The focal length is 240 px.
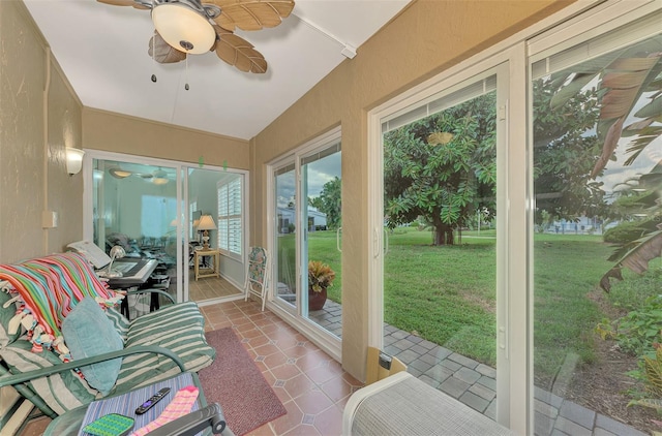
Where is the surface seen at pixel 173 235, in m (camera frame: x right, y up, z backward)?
(-2.36, -0.26, -3.56)

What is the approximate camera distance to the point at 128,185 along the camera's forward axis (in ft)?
10.9

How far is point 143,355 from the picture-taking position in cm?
146

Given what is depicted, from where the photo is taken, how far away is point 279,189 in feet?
11.8

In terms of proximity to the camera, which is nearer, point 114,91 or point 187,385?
point 187,385

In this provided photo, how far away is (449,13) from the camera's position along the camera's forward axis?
1313mm

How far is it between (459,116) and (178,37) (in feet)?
5.10

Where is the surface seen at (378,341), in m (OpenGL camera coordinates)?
(0.38, -0.99, -1.91)

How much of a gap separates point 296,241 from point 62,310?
2019mm

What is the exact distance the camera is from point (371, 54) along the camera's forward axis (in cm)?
180

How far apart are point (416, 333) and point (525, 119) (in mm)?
1477

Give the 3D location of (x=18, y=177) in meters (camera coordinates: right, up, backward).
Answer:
(-1.95, 0.25, -1.48)

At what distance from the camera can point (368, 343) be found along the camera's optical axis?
1929 millimetres

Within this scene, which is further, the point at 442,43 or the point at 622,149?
the point at 442,43

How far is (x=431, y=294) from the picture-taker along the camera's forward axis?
164cm

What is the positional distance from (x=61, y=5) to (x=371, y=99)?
2.14 m

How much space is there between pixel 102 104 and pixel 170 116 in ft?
2.25

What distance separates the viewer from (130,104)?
9.45 feet

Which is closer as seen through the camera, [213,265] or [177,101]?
[177,101]

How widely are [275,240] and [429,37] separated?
301cm

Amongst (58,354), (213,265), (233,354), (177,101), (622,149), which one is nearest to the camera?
(622,149)

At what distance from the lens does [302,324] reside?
283 cm

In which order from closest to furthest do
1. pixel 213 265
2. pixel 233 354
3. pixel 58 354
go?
pixel 58 354 < pixel 233 354 < pixel 213 265
